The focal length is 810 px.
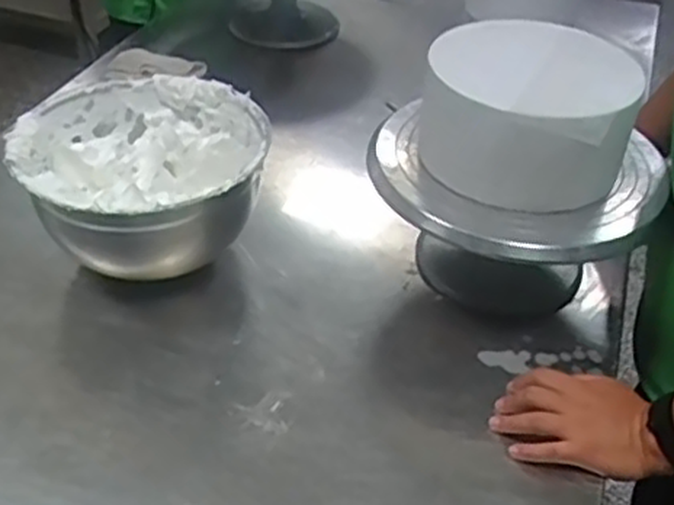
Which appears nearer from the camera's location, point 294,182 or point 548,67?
point 548,67

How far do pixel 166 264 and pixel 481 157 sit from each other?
32.1 centimetres

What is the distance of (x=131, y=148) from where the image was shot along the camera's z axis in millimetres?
857

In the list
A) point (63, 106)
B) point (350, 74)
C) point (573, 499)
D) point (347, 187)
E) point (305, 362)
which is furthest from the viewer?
point (350, 74)

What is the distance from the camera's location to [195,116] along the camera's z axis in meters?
0.870

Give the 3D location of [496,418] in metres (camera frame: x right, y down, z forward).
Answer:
(0.138, 0.144, 0.706)

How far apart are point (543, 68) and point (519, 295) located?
229mm

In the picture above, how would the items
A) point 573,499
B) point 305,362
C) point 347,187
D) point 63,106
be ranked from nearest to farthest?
point 573,499 < point 305,362 < point 63,106 < point 347,187

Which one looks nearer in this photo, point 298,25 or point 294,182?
point 294,182

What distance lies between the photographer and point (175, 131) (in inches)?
34.05

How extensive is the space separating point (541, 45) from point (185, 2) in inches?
27.46

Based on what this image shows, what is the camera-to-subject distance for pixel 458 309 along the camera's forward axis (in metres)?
0.811

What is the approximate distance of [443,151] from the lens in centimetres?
74.7

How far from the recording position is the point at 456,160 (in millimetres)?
741

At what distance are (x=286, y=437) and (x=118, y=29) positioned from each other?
0.989 meters

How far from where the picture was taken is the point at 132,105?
872 mm

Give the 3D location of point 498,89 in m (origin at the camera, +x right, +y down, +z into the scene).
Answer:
(0.176, -0.177, 0.882)

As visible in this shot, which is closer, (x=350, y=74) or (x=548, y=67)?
(x=548, y=67)

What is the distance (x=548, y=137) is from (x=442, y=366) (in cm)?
24.5

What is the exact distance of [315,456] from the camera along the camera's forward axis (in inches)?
26.85

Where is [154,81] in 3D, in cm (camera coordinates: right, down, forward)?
(-19.2, -17.9, 85.6)

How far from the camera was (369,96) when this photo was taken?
1.143m

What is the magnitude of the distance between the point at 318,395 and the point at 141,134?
35.8cm
